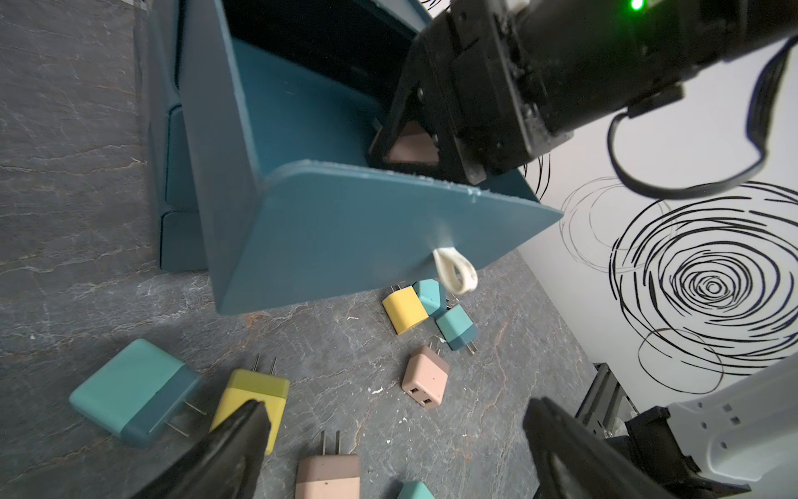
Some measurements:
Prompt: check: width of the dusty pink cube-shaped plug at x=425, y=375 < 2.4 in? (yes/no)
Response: Yes.

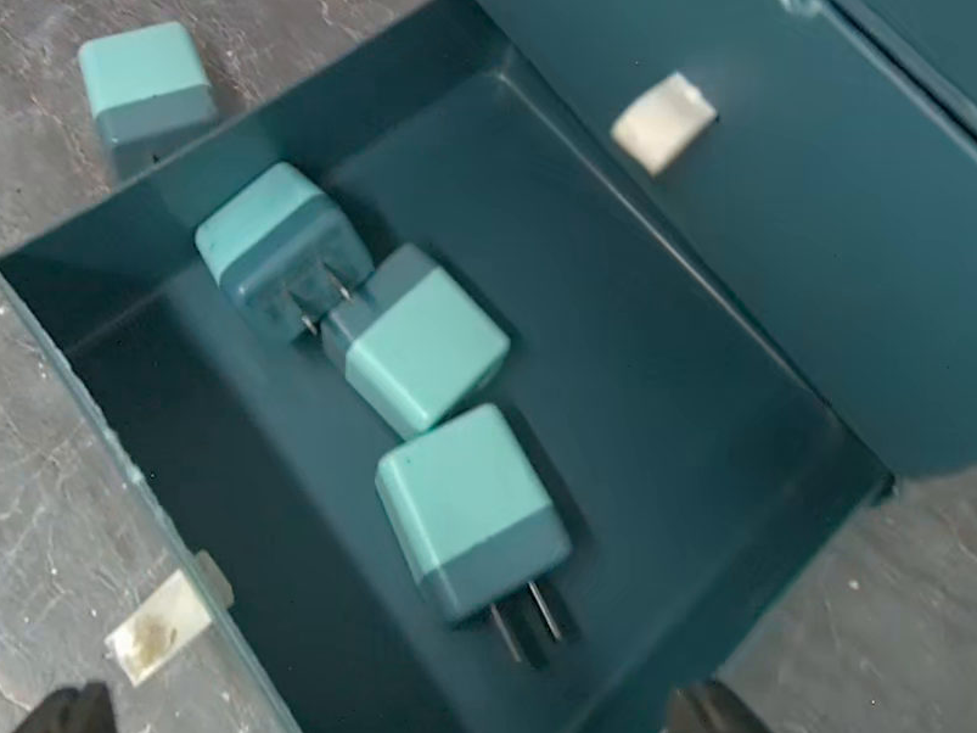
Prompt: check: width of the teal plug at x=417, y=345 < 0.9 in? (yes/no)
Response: No.

